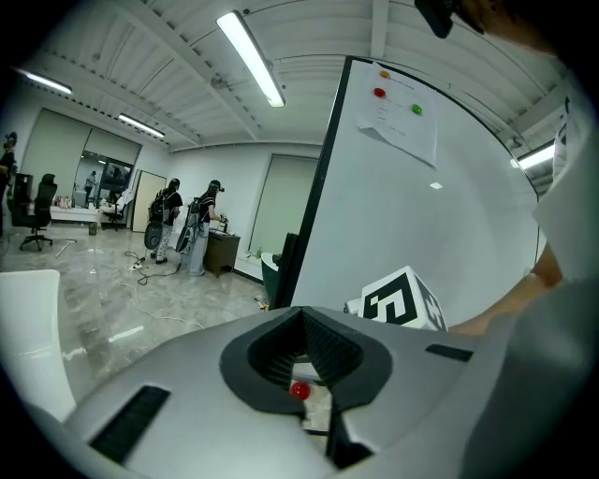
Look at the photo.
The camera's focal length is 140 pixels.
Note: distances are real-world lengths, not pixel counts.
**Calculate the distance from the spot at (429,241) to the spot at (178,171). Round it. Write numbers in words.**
five hundred thirty centimetres

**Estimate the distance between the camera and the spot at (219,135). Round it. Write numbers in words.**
two hundred sixty-eight centimetres

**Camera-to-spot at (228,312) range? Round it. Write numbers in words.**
one hundred sixty centimetres

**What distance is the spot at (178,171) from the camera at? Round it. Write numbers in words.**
three hundred twenty-one centimetres

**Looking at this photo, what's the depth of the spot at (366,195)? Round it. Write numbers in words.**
twenty-four centimetres

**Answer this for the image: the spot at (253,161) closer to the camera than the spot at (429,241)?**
no

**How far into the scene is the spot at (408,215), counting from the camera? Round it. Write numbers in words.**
twenty-three centimetres

